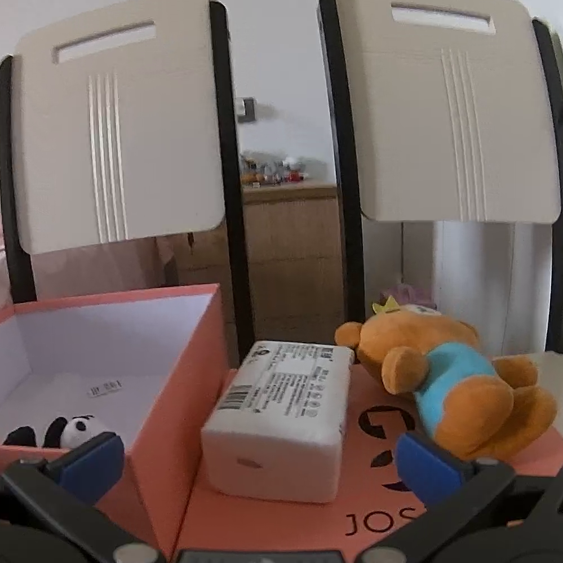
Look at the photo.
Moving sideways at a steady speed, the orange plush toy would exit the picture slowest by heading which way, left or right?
Left

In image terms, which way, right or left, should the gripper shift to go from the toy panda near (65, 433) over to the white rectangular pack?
Right

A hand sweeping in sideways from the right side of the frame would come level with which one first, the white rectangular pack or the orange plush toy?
The orange plush toy

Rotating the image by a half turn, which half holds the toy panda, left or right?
Right

